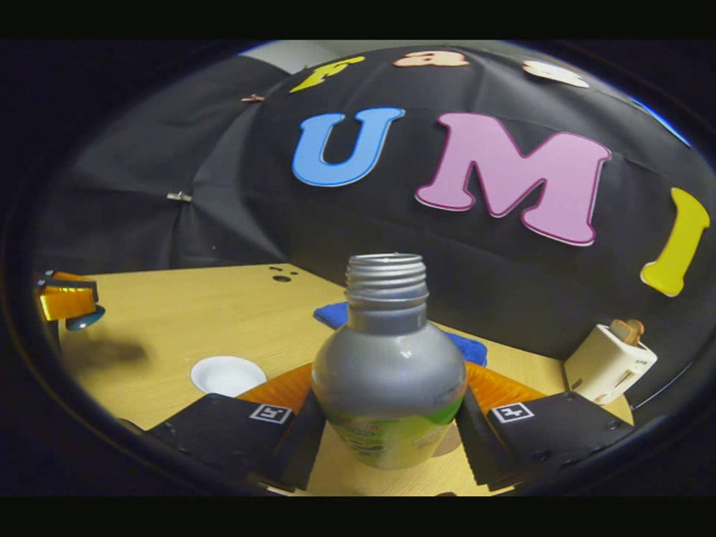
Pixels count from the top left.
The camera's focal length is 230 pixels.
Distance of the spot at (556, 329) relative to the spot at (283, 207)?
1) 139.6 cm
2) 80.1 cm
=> 2)
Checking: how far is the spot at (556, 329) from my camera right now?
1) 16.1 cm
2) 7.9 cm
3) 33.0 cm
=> 3)
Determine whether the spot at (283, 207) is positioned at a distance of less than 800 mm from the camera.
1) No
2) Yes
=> 2)
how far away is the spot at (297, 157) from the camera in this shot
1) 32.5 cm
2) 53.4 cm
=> 2)
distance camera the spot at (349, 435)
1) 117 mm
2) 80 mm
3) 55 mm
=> 2)
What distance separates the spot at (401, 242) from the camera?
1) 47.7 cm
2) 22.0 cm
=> 1)
